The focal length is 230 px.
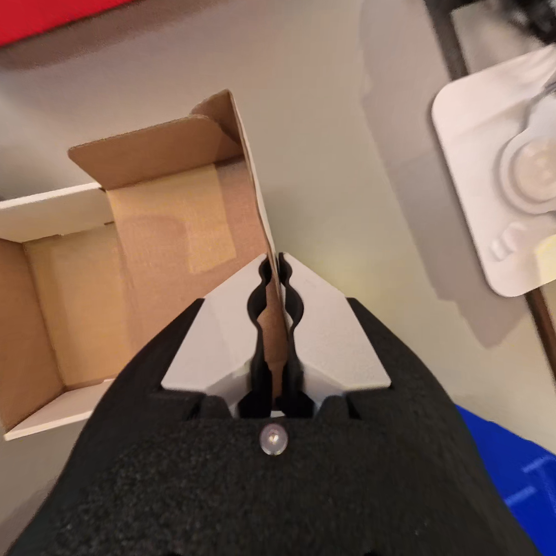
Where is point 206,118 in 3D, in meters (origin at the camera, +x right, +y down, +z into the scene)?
(-0.039, -0.086, 0.125)

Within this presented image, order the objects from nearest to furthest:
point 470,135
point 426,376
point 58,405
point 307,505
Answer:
point 307,505 → point 426,376 → point 58,405 → point 470,135

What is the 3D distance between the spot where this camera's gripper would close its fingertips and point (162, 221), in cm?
8.1

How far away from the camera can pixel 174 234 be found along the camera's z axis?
6.23 inches

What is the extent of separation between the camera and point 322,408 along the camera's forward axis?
5.8 centimetres

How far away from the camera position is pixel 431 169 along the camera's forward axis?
23.7 cm

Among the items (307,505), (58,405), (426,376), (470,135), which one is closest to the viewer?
(307,505)

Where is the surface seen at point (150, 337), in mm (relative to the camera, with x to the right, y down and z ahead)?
(-88, 41, 161)

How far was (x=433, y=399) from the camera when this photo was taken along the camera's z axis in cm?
6.0

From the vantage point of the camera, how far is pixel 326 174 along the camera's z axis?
0.23 m

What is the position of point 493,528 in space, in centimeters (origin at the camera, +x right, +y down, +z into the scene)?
(3.8, 4.4, 4.1)

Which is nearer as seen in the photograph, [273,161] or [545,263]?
[273,161]

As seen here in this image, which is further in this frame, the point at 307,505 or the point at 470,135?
the point at 470,135

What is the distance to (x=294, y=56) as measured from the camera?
221 millimetres

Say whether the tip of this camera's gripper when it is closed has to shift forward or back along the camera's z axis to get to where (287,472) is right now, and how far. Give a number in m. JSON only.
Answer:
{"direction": "back", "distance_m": 0.108}

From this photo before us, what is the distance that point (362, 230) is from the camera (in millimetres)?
233

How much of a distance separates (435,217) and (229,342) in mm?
255

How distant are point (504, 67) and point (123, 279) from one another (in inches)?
16.62

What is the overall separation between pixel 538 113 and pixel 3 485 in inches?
24.37

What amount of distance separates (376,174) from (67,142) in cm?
28.5

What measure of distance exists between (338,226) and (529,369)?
0.26 meters

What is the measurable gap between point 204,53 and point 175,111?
0.06 m

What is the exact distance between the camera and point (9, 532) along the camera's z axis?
210 mm

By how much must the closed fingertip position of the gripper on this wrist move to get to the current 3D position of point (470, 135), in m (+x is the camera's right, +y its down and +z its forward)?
(0.195, -0.129, 0.083)

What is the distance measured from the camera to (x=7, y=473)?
208mm

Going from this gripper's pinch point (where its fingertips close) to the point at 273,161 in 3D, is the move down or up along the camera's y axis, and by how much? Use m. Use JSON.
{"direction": "up", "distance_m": 0.096}

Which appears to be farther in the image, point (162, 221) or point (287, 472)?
point (162, 221)
